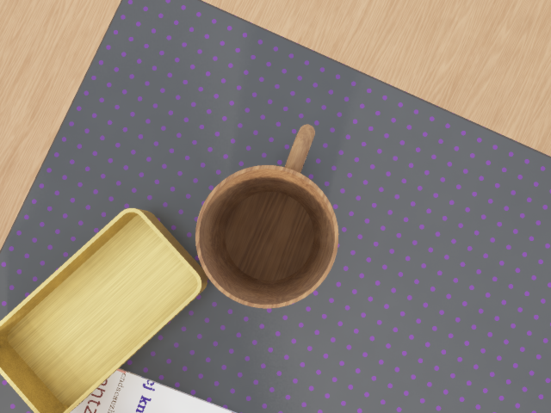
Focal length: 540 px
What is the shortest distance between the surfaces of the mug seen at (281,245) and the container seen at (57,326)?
Roughly 1.7 cm.

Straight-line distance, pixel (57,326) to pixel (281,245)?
Roughly 16.8 cm.

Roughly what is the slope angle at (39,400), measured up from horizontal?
Roughly 90 degrees.

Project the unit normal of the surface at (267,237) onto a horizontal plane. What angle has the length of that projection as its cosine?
Roughly 90 degrees.

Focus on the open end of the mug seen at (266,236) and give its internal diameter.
Roughly 7.4 cm.

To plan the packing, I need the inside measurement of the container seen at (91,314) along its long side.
Roughly 13.3 cm.

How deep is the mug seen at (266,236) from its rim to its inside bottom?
Roughly 8.9 cm.

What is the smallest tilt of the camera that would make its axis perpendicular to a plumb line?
Roughly 87 degrees.

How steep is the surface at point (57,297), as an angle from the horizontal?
Roughly 0 degrees.

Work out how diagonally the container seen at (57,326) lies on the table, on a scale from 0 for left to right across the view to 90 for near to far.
Roughly 43 degrees.

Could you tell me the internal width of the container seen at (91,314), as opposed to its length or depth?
Roughly 6.9 cm.

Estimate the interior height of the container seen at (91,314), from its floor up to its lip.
Roughly 2.9 cm.

